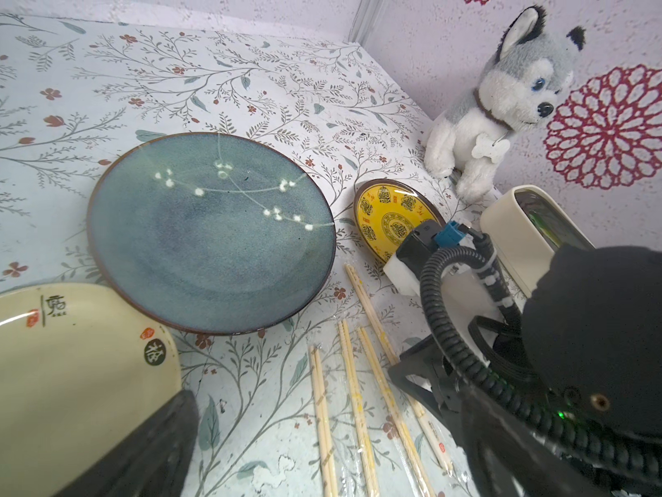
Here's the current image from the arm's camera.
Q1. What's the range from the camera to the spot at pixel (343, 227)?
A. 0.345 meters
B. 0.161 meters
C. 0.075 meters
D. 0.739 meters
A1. A

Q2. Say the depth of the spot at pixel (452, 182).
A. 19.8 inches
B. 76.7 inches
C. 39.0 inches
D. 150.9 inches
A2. A

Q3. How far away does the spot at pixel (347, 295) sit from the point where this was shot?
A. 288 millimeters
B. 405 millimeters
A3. A

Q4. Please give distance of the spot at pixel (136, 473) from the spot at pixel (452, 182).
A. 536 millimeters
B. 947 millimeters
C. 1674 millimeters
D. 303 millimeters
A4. A

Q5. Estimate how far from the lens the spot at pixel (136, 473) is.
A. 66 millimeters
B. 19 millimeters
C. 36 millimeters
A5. A

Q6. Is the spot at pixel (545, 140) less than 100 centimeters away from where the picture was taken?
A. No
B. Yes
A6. B

